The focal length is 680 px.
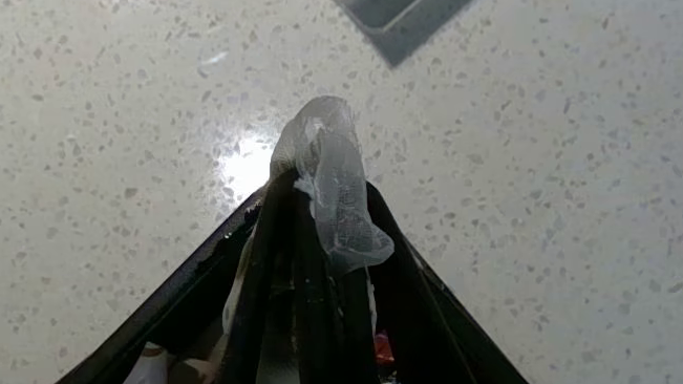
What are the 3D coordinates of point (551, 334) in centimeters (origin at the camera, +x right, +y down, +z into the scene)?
(8.3, 5.7, 28.3)

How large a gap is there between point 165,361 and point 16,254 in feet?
0.427

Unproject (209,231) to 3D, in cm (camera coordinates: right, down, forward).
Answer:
(-5.6, 1.6, 28.4)

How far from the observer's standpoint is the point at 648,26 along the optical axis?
0.301 meters

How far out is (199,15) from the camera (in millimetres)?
300

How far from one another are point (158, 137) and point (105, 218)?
42mm

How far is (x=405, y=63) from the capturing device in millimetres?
298

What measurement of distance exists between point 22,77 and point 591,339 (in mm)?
266

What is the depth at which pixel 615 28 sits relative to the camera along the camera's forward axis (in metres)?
0.301

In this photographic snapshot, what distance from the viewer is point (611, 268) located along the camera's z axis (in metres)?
0.286

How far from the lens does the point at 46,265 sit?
27.9 centimetres

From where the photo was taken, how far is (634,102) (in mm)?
296

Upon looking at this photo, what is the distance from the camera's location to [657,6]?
302mm

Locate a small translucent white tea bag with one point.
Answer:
[335, 191]

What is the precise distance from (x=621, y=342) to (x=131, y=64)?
0.235 metres
